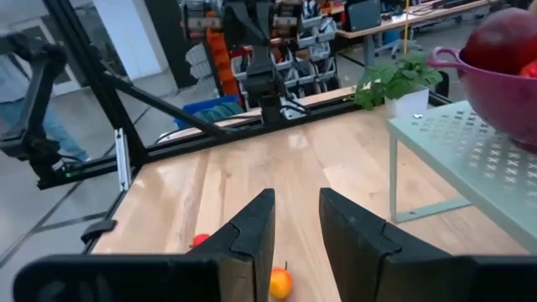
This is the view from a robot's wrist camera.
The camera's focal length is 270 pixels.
Counting only the direction the gripper points, the purple bowl @ (x=502, y=93) is ahead of the jaw tips by 8.0 cm.
The alignment correction needed for the dark red round fruit @ (x=500, y=49) in the tool frame is 15.9 cm right and 5.7 cm up.
In the plane at right angles to the fingers, the tool must move to align with the purple bowl @ (x=502, y=93) by 13.9 cm right and 3.0 cm up.
As far as I can tell, the dark red round fruit @ (x=500, y=49) is 19.8 cm from the camera.
